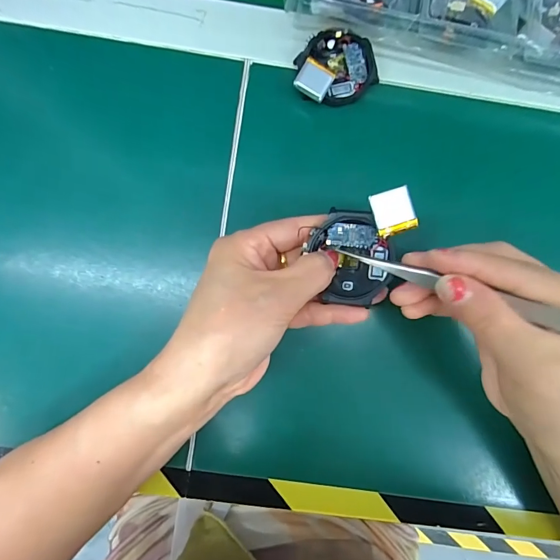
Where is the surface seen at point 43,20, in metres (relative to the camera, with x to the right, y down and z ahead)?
(-0.159, -0.175, 0.247)

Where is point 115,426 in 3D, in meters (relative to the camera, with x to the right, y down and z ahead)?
(-0.079, 0.070, 0.176)

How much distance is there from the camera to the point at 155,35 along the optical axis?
0.828 ft

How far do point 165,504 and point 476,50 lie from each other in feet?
1.600

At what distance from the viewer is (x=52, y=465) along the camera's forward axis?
187 mm

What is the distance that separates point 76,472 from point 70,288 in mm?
239

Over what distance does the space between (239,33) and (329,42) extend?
0.064m

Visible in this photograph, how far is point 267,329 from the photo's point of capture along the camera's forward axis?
0.567 feet

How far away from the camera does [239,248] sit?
7.42 inches

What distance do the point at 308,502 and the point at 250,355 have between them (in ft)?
0.465

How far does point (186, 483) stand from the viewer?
24.3 cm

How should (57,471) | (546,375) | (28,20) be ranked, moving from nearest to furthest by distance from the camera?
(546,375), (57,471), (28,20)

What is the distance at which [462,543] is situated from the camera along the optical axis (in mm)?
981

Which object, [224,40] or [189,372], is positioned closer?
[189,372]

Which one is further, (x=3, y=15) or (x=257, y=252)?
(x=3, y=15)

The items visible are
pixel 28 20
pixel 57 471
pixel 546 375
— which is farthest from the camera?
pixel 28 20

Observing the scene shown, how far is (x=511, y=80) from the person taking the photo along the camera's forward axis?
260mm

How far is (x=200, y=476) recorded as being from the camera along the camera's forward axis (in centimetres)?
24.5

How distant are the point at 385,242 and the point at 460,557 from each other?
1181 millimetres

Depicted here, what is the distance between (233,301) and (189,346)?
29mm

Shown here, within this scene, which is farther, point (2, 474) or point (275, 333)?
point (2, 474)

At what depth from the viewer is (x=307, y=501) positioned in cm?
24.8

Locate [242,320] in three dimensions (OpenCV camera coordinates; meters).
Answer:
(-0.017, 0.019, 0.169)
